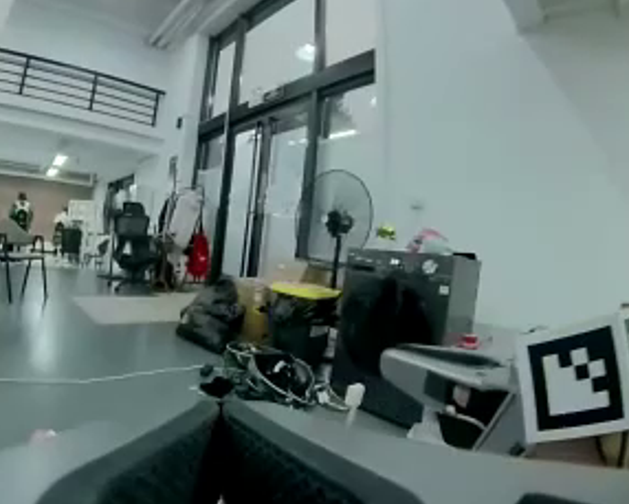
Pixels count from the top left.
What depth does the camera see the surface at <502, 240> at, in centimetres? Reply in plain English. The camera is separated from the surface at <502, 240> by 217.8 centimetres.
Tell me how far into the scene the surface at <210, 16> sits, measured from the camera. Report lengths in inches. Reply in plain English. The distance between the lens and the surface at <210, 16> is 185.8 inches.
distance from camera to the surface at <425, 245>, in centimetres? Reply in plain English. The camera is separated from the surface at <425, 245> by 179.0 centimetres.
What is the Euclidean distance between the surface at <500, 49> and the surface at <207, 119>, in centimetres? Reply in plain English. The actual distance between the surface at <500, 49> and the surface at <207, 119> is close to 450.4 centimetres.
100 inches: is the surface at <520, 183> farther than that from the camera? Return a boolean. False
